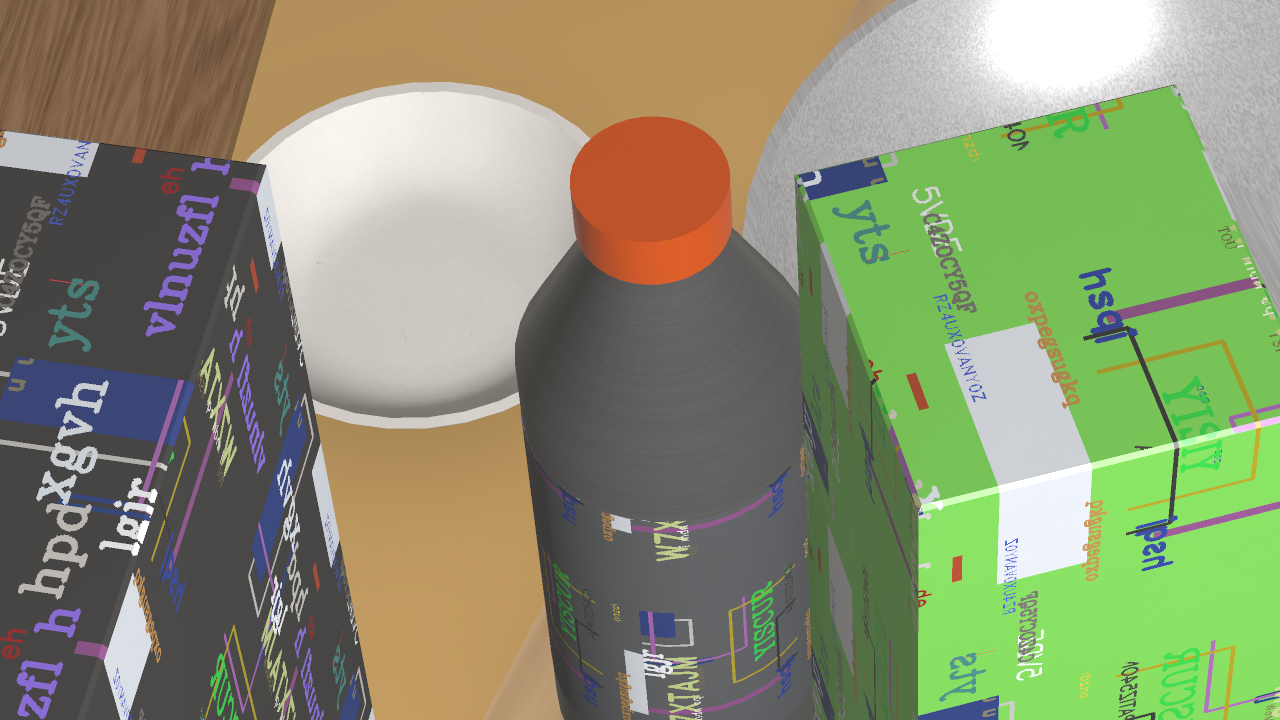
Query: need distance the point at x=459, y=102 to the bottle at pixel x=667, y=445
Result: approx 0.220 m
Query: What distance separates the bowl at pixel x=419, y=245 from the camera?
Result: Approximately 1.011 m.
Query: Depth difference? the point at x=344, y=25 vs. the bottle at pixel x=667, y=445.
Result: Depth difference is 0.239 m.
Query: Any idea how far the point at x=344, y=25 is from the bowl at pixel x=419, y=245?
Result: approx 0.076 m
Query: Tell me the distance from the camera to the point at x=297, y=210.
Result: It's 1.013 m away.
